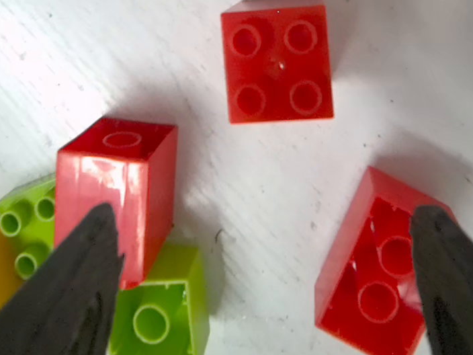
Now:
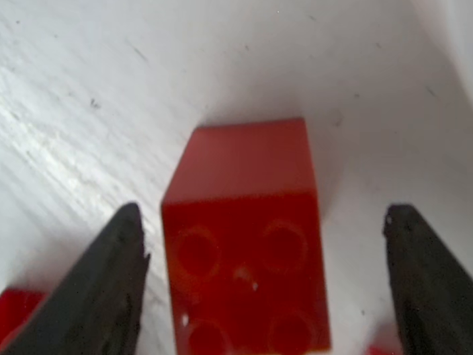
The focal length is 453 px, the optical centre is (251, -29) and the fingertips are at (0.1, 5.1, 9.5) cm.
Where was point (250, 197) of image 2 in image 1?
[281, 8]
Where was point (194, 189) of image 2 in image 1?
[241, 7]
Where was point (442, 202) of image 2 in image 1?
[428, 59]
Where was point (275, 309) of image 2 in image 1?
[295, 79]
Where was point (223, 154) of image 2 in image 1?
[261, 2]
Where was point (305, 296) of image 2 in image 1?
[315, 71]
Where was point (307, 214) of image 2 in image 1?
[318, 18]
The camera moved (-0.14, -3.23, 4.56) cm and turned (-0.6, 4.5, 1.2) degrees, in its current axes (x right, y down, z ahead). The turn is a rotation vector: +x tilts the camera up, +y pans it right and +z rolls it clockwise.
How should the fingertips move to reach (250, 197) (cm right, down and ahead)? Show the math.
Same point in image 1: (281, 8)
Lens distortion: small
Without the rotation = (281, 8) rotated by (0.6, -4.5, -1.2) degrees = (246, 3)
Shift in y = 3 - 197 = -194 px
Pixels from centre = 3 - (-29) = 32 px
Depth = (focal length * move down - pixels from centre * move ahead) / shift = (453 * (-3.23) - 32 * 4.56) / (-194) = (-1463.19 - 145.92) / (-194) = -1609.11 / (-194) = 8.3 cm
Right of the camera ≈ 0.0 cm
Down from the camera ≈ 3.9 cm
From the fingertips = (right, down, depth) - fingertips = (0.0, 3.9, 8.3) - (0.1, 5.1, 9.5) = (-0.1, -1.2, -1.2) cm
Between the fingers? maybe
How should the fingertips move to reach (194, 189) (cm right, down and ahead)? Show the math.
Same point in image 1: (241, 7)
Lens distortion: small
Without the rotation = (241, 7) rotated by (0.6, -4.5, -1.2) degrees = (206, 3)
Shift in y = 3 - 189 = -186 px
Pixels from centre = 3 - (-29) = 32 px
Depth = (focal length * move down - pixels from centre * move ahead) / shift = (453 * (-3.23) - 32 * 4.56) / (-186) = (-1463.19 - 145.92) / (-186) = -1609.11 / (-186) = 8.7 cm
Right of the camera ≈ -1.1 cm
Down from the camera ≈ 3.9 cm
From the fingertips = (right, down, depth) - fingertips = (-1.1, 3.9, 8.7) - (0.1, 5.1, 9.5) = (-1.2, -1.2, -0.8) cm
Between the fingers? maybe
